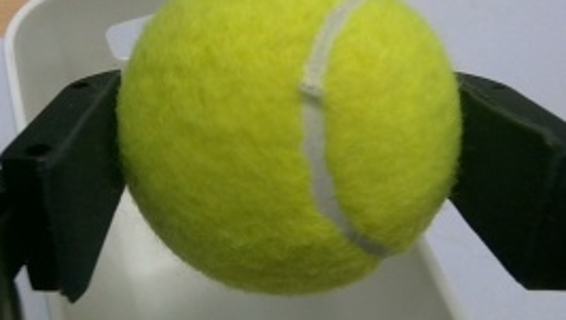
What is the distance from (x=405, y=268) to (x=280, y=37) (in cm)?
8.2

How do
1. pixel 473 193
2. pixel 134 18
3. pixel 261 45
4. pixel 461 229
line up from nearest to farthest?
pixel 261 45
pixel 473 193
pixel 134 18
pixel 461 229

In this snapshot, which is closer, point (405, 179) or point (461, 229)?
point (405, 179)

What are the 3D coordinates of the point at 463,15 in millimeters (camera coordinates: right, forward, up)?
(108, 280, 87)

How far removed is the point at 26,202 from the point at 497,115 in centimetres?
8.5

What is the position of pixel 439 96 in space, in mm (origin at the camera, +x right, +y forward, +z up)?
(28, 86, 12)

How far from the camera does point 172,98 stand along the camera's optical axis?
0.078m

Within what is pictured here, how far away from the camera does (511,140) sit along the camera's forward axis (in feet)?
0.280

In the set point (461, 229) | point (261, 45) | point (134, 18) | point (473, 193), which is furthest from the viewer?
point (461, 229)

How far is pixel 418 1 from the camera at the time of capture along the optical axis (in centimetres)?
28.3

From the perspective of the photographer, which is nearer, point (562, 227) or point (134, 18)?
point (562, 227)

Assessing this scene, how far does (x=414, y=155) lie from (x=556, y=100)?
22.0 centimetres

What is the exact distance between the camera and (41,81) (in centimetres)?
16.2

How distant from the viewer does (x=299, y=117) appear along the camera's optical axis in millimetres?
73

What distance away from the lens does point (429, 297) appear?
0.400ft

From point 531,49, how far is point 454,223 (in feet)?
0.398

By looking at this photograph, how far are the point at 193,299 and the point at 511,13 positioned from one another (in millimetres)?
246

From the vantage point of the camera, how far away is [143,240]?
0.707 feet

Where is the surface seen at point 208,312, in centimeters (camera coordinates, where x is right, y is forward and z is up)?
(-3.3, 20.5, -6.8)

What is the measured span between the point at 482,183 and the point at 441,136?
1.6 centimetres

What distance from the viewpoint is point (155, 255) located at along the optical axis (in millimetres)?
213

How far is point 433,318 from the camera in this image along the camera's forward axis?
0.124 m
